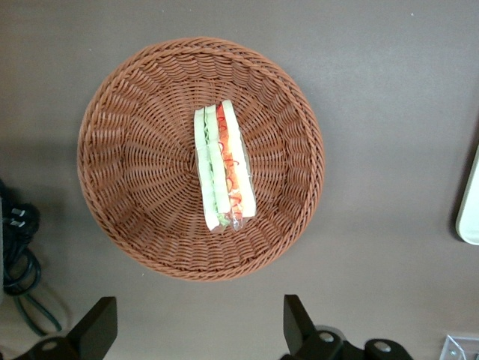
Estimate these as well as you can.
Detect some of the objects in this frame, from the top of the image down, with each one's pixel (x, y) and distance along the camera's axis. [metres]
- brown wicker basket: [137, 169]; 0.384 m
- wrapped sandwich: [224, 174]; 0.289 m
- black power cable: [22, 270]; 0.428 m

